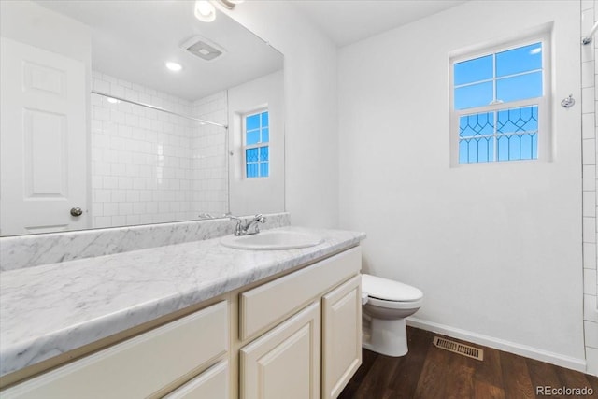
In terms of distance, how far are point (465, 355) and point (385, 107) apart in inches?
75.4

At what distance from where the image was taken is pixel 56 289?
23.8 inches

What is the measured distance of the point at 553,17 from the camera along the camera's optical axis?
1639mm

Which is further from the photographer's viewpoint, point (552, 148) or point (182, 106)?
point (552, 148)

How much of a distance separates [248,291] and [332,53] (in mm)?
2359

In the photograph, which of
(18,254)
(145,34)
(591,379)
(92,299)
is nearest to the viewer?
(92,299)

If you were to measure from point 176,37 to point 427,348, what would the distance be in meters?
2.39

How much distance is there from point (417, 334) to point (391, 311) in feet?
1.84

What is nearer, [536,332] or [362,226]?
[536,332]

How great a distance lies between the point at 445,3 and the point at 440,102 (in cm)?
70

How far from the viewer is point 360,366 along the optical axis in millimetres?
1637

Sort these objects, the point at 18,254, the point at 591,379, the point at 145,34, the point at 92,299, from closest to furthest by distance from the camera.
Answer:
the point at 92,299 < the point at 18,254 < the point at 145,34 < the point at 591,379

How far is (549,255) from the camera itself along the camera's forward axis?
1.66m

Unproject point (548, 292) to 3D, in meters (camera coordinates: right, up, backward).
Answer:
(1.58, -0.58, -1.66)

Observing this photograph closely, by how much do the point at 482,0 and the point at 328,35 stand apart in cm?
114

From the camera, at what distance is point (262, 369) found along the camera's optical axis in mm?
810

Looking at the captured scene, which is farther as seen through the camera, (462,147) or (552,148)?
(462,147)

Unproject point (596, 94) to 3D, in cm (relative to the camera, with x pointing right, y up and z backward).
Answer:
(172, 60, -152)

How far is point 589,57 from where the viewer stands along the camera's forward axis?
5.06 ft

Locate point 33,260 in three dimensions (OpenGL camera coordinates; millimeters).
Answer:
(-809, -185, -802)

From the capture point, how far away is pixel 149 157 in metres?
1.15

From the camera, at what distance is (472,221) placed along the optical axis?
1901 millimetres

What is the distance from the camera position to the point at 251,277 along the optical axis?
0.75 meters
